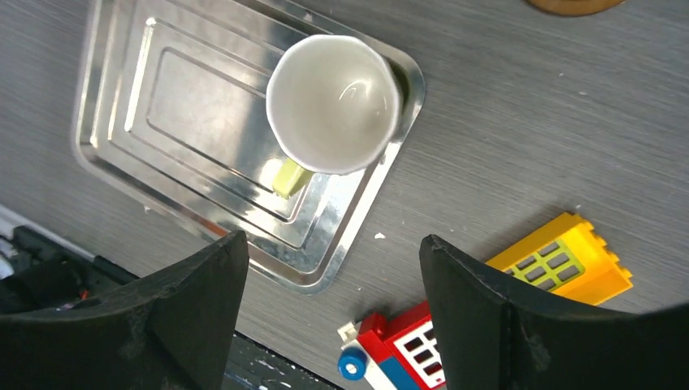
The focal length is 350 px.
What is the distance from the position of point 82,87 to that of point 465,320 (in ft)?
1.523

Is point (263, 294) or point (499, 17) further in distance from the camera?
point (263, 294)

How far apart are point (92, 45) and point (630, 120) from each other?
0.515 metres

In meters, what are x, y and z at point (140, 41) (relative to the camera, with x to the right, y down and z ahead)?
(-0.208, -0.165, 0.361)

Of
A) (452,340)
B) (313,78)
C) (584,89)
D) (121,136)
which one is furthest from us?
(121,136)

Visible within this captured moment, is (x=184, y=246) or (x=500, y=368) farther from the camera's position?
(x=184, y=246)

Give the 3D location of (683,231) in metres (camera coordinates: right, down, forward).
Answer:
(0.270, 0.026, 0.273)

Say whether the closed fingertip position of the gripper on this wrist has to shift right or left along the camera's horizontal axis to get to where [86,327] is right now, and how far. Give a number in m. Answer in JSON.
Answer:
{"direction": "left", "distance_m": 0.037}

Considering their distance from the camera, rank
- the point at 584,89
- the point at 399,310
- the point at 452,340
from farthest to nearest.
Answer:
1. the point at 399,310
2. the point at 584,89
3. the point at 452,340

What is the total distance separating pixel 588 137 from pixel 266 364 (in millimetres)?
407

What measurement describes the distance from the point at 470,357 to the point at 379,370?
0.263 meters

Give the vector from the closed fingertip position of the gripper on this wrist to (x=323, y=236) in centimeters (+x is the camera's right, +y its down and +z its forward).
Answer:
(-1.4, 1.9, 21.0)

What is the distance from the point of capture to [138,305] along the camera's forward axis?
2.87 inches

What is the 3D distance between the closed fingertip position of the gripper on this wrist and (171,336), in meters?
0.078

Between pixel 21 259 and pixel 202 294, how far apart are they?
1.842 feet

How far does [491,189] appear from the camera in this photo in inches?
12.00

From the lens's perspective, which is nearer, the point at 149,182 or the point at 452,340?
the point at 452,340

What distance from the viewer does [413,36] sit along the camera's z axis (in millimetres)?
292

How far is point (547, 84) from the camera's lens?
27.4cm

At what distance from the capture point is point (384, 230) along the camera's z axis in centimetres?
34.1

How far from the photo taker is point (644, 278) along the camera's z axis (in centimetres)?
28.9

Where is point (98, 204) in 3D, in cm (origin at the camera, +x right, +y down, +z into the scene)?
(-30.3, 0.6, 43.6)

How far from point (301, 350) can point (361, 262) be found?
137 millimetres

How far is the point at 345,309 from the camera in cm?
37.5

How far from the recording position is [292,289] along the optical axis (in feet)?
1.237

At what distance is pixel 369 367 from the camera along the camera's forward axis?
330 millimetres

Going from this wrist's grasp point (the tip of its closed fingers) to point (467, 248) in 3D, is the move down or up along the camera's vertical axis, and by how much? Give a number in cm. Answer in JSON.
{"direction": "down", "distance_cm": 2.7}
